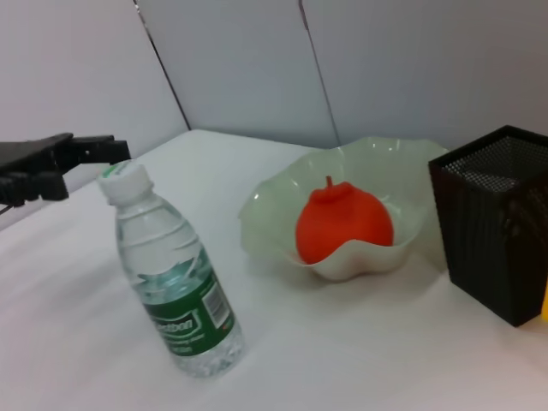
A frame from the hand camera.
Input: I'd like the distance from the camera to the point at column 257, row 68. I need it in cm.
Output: 79.1
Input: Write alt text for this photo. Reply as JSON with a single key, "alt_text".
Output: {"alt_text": "A robot gripper near a plastic bottle on a white table, with a red object in a pale wavy-edged bowl and a black mesh container nearby."}
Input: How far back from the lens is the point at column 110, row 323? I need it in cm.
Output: 52.4
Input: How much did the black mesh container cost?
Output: The photo can't show its price.
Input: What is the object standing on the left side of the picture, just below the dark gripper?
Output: It is a clear plastic bottle with a white cap and a green label.
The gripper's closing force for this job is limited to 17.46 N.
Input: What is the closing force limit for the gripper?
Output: The gripper's closing force limit is 17.46 N.
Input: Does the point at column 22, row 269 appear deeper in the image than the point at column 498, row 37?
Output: yes
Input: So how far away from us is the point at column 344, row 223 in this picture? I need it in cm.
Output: 44.2
